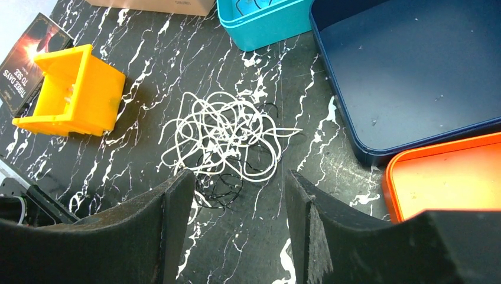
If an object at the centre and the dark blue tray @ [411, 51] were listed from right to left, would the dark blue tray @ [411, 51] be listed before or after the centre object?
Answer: before
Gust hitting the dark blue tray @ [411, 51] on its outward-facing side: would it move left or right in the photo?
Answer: left
